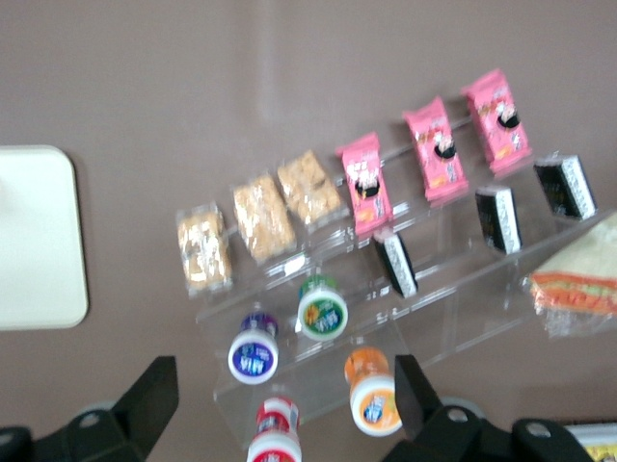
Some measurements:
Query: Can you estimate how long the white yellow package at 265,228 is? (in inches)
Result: 4.3 in.
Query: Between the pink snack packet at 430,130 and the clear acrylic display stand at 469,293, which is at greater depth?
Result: The clear acrylic display stand.
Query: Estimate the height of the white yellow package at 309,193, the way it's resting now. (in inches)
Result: 2.3 in.
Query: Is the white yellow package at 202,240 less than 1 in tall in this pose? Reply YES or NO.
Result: NO.
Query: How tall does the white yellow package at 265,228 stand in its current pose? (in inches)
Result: 2.2 in.
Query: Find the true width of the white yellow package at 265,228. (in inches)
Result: 2.9 in.
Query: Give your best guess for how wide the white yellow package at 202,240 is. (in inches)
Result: 2.5 in.
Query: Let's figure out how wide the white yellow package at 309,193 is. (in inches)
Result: 2.7 in.
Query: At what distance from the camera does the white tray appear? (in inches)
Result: 21.8 in.
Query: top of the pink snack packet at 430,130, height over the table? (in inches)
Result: 2.7 in.
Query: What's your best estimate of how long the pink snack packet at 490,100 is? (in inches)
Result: 4.9 in.
